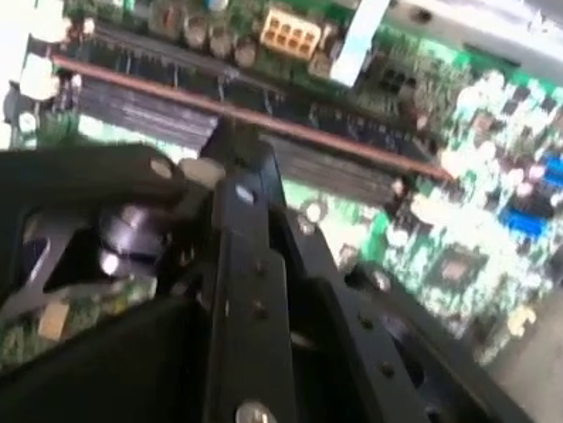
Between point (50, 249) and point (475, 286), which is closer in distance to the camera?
point (50, 249)

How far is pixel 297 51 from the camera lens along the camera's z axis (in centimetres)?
18.8

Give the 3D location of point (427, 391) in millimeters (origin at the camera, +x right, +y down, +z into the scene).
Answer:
(26, 32, 104)

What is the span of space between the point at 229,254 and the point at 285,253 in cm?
2.4

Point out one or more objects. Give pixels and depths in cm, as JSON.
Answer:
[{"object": "ram", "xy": [339, 141], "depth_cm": 18.6}]

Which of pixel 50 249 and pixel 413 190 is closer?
pixel 50 249

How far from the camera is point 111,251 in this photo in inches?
4.16

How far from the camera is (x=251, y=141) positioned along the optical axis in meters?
0.144

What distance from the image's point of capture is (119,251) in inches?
4.17

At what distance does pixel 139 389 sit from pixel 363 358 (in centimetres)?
3.3

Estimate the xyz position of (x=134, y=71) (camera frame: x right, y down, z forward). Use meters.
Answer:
(-0.045, -0.043, 0.167)

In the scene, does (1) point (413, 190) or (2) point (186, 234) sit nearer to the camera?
(2) point (186, 234)

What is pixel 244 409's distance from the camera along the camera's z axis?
65 millimetres

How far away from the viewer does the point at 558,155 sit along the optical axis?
0.232 meters

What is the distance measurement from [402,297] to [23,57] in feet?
0.514

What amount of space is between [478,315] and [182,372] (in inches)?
9.01

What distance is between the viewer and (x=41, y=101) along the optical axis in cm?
18.4

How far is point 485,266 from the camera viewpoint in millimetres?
261
